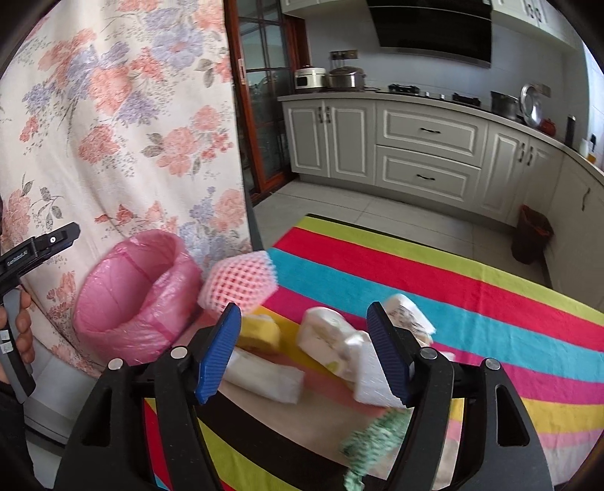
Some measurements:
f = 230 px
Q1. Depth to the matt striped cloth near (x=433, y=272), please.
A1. 32.1 cm

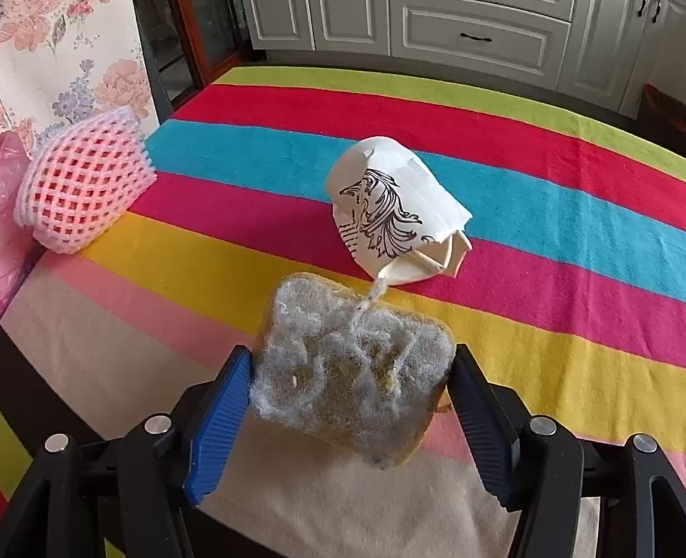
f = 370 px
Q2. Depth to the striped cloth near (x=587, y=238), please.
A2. 18.0 cm

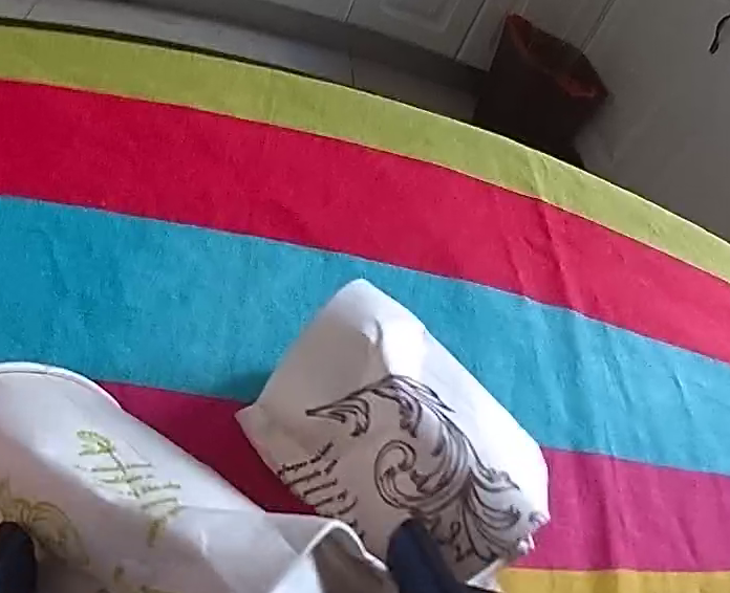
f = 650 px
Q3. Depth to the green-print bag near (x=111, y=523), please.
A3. 8.9 cm

